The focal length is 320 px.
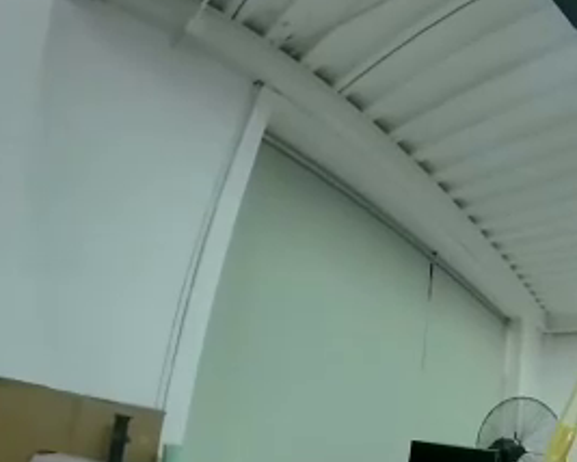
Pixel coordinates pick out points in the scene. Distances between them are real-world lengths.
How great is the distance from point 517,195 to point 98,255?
2.904m

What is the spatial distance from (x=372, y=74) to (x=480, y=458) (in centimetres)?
210.8

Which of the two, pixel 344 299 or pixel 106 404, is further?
pixel 344 299

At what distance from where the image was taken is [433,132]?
2.235m

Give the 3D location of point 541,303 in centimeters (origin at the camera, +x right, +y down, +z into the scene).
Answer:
(360.2, 78.0, 383.4)

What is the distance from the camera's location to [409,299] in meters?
2.475

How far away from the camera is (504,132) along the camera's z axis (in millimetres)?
2035

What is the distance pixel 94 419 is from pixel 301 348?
1.130 m

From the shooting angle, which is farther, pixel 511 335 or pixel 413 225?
pixel 511 335

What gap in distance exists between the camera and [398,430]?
1.970 m

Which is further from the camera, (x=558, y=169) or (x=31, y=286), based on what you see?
(x=558, y=169)

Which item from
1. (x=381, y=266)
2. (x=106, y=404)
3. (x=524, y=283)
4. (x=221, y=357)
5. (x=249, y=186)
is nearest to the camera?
(x=106, y=404)

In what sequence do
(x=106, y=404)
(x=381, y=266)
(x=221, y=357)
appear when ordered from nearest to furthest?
(x=106, y=404)
(x=221, y=357)
(x=381, y=266)

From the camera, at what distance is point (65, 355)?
96.9cm

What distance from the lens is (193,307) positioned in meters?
1.266

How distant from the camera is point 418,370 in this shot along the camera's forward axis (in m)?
2.292

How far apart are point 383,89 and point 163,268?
1681 millimetres

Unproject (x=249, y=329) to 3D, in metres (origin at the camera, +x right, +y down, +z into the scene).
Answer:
(-0.205, 0.485, 1.602)

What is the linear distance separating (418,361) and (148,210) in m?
2.180

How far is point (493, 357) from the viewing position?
3249 millimetres

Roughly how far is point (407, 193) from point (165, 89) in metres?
1.678

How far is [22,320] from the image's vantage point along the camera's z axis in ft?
3.075

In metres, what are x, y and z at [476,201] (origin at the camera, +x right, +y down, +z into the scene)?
(1.600, -0.339, 2.675)
